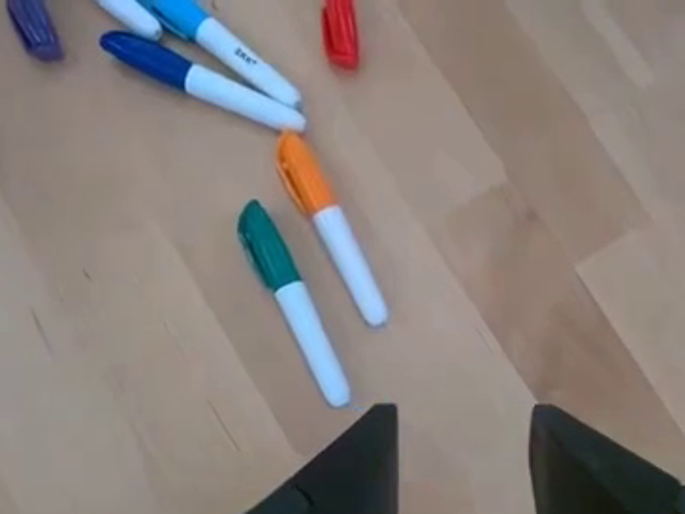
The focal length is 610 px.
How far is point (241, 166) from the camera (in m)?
0.257
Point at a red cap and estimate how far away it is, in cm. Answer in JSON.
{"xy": [341, 38], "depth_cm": 26.6}
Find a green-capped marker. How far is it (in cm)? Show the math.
Location: (260, 238)
Edge pixels: (245, 208), (344, 405)
Span in pixels = sqrt((344 - 245)^2 + (405 - 208)^2) = 220 px
Physical span ≈ 8.8 cm
Distance from the camera = focal length * physical span / span in pixels = 610 * 8.8 / 220 = 24.4 cm
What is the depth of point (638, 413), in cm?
26.1
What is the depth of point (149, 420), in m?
0.232
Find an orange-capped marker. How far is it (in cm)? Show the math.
Location: (307, 187)
Edge pixels: (282, 136), (377, 326)
Span in pixels = sqrt((377 - 282)^2 + (326 - 136)^2) = 212 px
Physical span ≈ 9.0 cm
Distance from the camera = focal length * physical span / span in pixels = 610 * 9.0 / 212 = 25.9 cm
